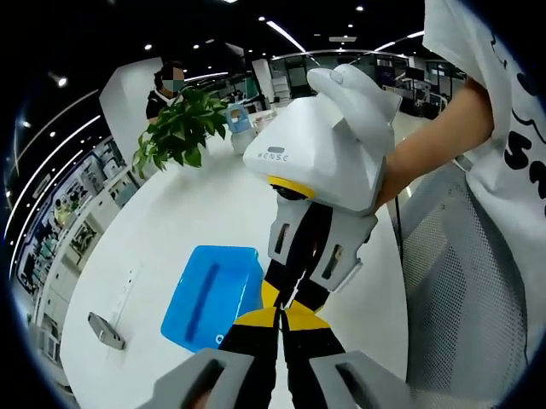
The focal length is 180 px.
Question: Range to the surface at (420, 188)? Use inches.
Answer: It's 9.5 in away.

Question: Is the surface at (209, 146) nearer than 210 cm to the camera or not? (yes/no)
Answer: yes

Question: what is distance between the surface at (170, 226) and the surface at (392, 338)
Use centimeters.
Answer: Somewhere around 55.8 cm.

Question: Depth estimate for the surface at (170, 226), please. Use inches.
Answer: The camera is 17.4 in from the surface at (170, 226).

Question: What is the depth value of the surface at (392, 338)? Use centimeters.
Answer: Its depth is about 16.5 cm.

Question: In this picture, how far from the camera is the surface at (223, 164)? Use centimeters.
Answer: It's roughly 65.2 cm from the lens.

